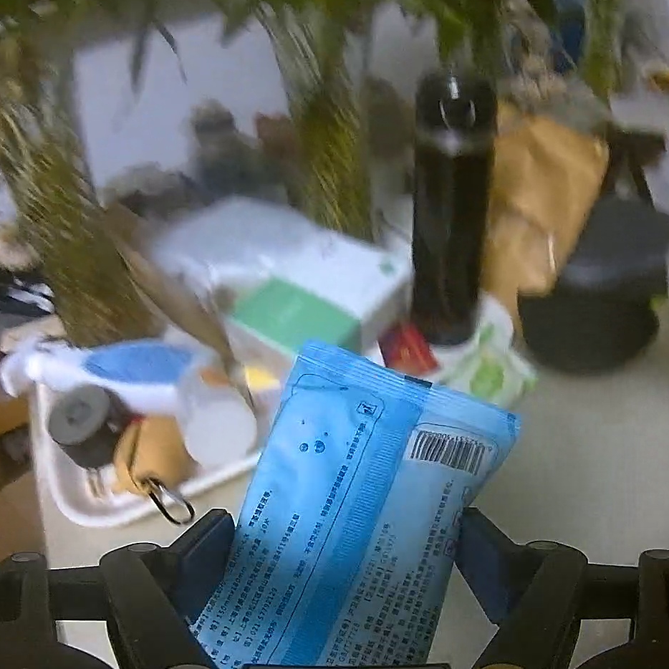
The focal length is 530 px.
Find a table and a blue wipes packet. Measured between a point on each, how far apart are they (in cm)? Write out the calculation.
Table: at (600, 465), depth ≈ 37.8 cm
Blue wipes packet: at (364, 516), depth ≈ 12.6 cm
Difference in the image plane ≈ 19.7 cm
Depth difference = 37.8 - 12.6 = 25.2 cm
Total distance = sqrt(difference in the image plane^2 + depth difference^2) = sqrt(19.7^2 + 25.2^2) = 32.0 cm
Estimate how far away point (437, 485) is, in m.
0.126
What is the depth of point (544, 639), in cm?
6.6
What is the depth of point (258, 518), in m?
0.131
